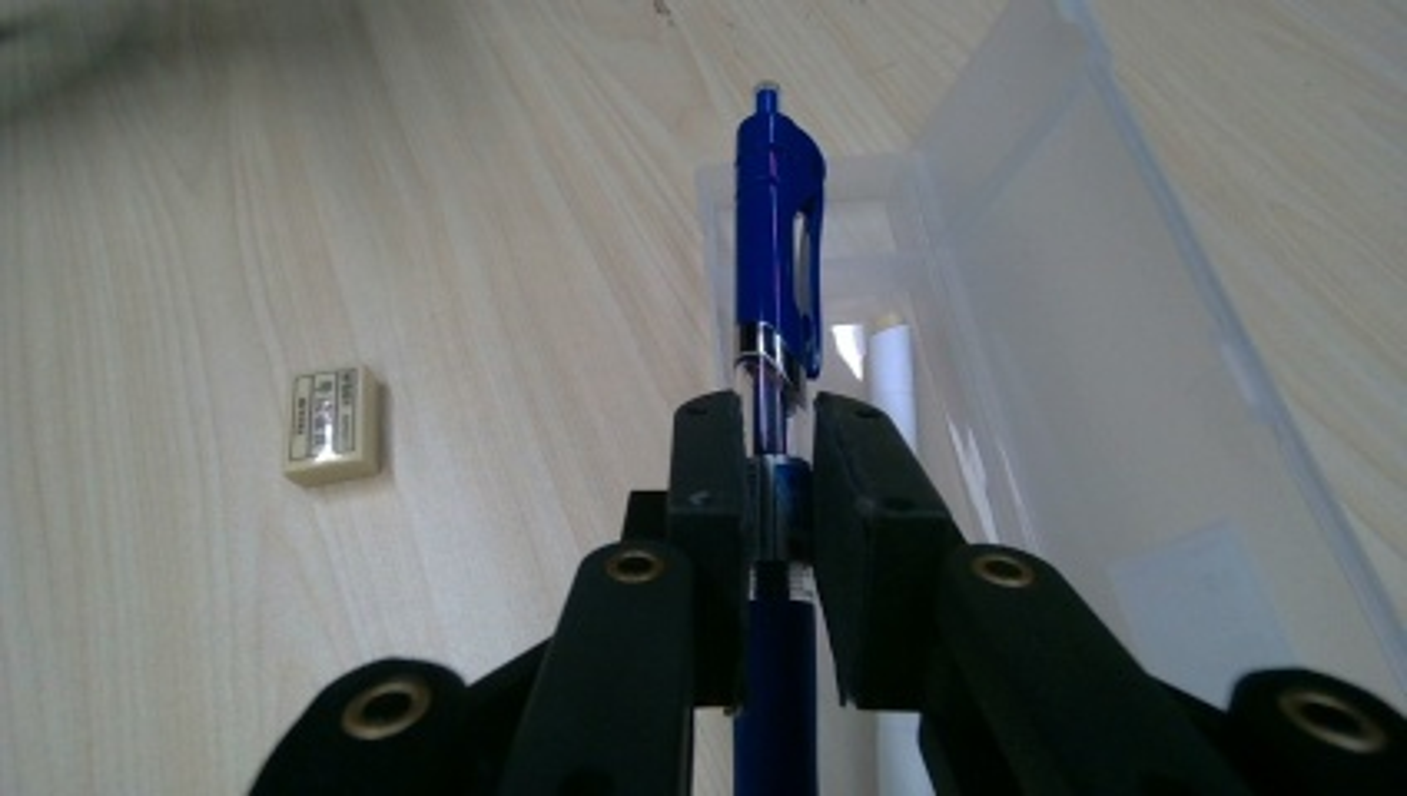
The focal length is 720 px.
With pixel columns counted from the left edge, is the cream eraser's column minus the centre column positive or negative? negative
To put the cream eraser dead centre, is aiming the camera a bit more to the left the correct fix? yes
